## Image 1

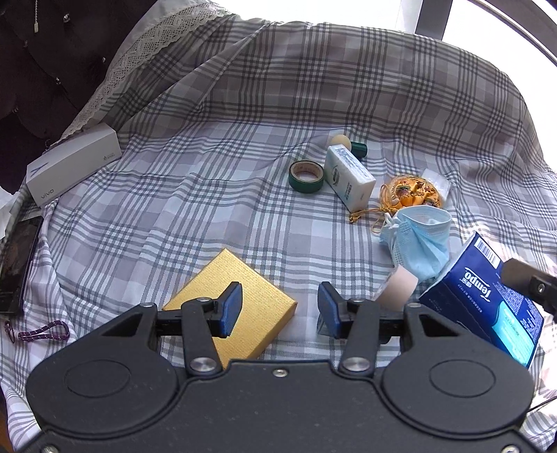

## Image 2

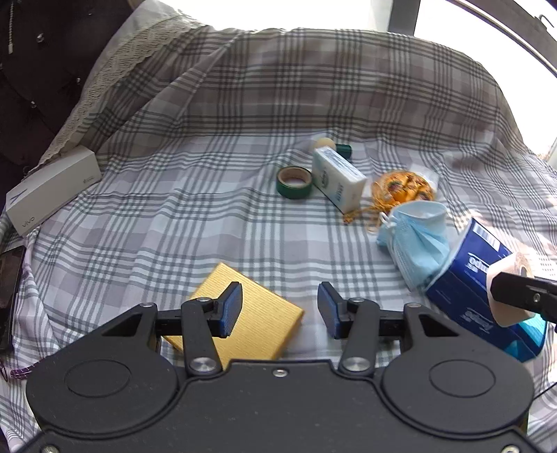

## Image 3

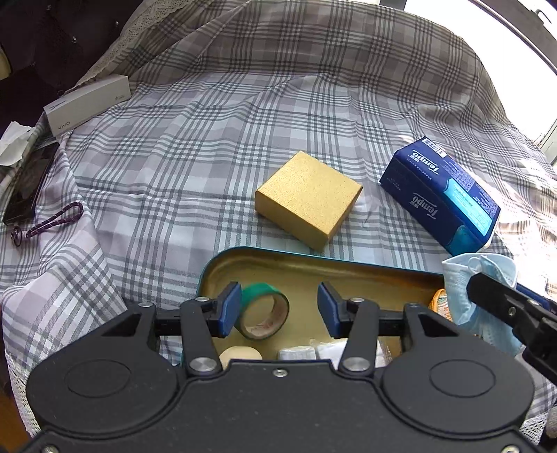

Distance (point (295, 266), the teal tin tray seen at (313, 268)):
18 mm
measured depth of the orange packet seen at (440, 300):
211 mm
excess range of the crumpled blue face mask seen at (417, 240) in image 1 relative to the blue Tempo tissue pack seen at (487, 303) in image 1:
63 mm
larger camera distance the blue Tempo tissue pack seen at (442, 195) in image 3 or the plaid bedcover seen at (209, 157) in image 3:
the plaid bedcover
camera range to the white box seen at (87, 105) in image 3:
348 mm
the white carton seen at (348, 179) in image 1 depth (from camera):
296 mm
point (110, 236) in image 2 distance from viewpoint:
274 mm
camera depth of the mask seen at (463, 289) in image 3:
122 mm
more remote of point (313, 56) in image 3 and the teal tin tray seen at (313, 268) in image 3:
point (313, 56) in image 3
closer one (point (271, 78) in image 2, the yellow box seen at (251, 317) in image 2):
the yellow box seen at (251, 317) in image 2
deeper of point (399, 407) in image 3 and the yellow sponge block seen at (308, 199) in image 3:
the yellow sponge block seen at (308, 199) in image 3
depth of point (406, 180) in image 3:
289 mm
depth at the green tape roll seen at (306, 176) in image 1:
353 mm
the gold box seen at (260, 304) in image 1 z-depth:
211 mm
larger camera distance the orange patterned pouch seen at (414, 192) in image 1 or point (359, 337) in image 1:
the orange patterned pouch seen at (414, 192) in image 1
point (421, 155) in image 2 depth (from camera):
422 mm
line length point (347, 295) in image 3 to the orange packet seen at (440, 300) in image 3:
96 mm
